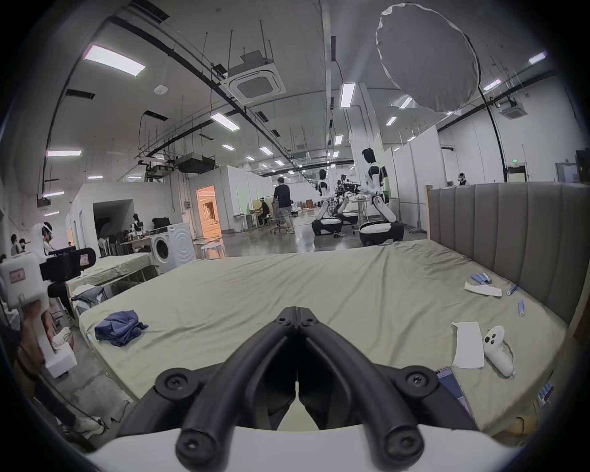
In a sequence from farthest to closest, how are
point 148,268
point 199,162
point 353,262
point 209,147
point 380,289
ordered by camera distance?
point 209,147 → point 199,162 → point 148,268 → point 353,262 → point 380,289

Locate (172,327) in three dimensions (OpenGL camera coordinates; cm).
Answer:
(-41.2, -30.9, -44.5)

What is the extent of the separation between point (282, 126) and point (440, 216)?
869.5cm

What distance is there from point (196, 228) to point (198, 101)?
5742 millimetres

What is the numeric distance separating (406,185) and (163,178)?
9457 mm

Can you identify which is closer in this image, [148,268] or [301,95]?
[148,268]

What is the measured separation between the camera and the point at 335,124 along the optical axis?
6.637m

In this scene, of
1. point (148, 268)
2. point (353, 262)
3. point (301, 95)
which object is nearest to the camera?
point (353, 262)

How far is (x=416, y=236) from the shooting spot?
2.731 meters

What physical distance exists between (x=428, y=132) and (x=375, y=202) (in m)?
1.522

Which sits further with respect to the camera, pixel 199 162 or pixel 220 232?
pixel 220 232

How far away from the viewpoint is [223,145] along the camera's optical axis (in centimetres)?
807.0

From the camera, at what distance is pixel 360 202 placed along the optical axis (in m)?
4.211

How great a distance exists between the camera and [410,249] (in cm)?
89.1

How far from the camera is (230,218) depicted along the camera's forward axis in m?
7.587

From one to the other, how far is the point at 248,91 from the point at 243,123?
4.827 metres

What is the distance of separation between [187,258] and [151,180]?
6192mm

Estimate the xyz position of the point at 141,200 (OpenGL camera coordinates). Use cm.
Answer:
(-641.6, 150.8, -539.3)

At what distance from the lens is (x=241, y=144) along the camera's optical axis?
26.239 ft

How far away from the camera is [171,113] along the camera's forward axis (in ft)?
14.275

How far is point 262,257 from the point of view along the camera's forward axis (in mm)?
1246

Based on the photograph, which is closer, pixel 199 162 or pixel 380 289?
pixel 380 289

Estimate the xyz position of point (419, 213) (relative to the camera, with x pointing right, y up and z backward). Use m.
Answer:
(2.468, 0.444, -2.879)
